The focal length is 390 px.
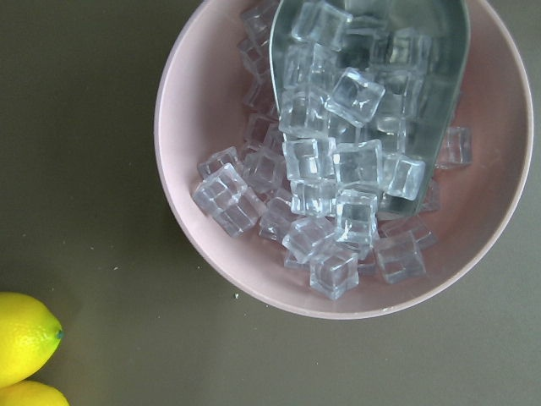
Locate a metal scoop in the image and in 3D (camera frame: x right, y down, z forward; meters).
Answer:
(423, 50), at (0.083, -0.083, 0.215)

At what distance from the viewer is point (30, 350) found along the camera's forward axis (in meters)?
0.278

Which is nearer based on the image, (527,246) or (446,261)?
(446,261)

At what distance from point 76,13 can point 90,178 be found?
0.425ft

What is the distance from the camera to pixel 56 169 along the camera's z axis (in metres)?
0.313

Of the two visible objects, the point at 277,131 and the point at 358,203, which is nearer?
the point at 358,203

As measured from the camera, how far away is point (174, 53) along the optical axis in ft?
0.681

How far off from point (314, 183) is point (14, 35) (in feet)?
0.889

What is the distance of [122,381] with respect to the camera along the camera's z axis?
1.062 ft

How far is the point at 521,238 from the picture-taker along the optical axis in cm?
31.0

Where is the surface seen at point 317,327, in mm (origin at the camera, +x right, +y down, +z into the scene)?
(37, 103, 318)

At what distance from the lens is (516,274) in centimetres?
31.2

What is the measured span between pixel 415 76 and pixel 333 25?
0.176 feet

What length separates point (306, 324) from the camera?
318 mm

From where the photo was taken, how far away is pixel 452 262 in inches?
8.76

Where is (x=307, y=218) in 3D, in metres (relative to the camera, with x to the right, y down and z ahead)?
(0.021, 0.010, 0.234)

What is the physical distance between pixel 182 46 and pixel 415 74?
12.9 cm

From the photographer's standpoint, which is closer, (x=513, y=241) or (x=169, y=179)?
(x=169, y=179)
